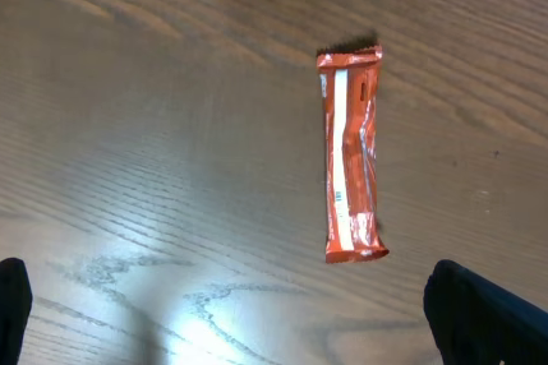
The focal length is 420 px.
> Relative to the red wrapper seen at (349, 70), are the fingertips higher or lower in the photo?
lower
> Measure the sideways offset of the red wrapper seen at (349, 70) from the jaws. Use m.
0.101 m right
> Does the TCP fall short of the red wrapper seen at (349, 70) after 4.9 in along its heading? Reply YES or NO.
YES
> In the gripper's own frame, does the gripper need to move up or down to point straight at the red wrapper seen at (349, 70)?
down
